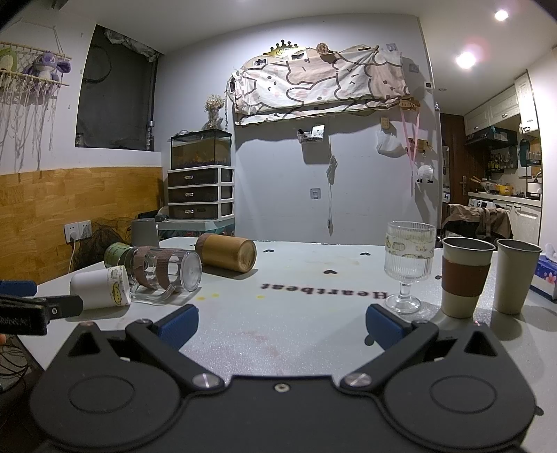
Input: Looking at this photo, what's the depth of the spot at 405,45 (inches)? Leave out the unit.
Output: 39.5
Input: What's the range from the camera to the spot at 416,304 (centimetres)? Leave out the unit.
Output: 34.7
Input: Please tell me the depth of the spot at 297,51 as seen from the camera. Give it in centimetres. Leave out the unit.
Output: 117.4
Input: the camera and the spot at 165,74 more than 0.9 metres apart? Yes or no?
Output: Yes.
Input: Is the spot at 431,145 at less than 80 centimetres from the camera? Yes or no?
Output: No.
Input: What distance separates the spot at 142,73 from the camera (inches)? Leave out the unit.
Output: 52.0
